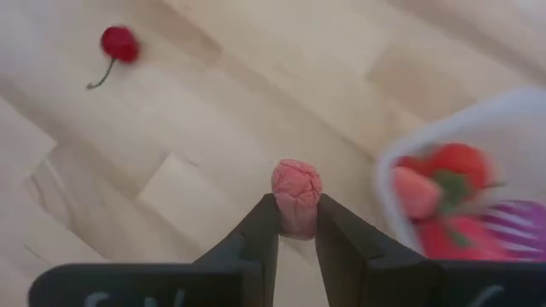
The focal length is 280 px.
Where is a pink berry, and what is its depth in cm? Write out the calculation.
Pixel: (297, 192)
Edge pixels: (275, 199), (319, 199)
Span in pixels = 319 - 275 = 44 px
True span ≈ 1.6 cm
Depth = focal length * true span / span in pixels = 280 * 1.6 / 44 = 10.2 cm
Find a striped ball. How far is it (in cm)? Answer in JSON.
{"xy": [512, 219], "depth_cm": 17.1}
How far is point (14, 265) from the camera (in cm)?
21.0
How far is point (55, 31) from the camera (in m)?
0.228
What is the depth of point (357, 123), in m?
0.217
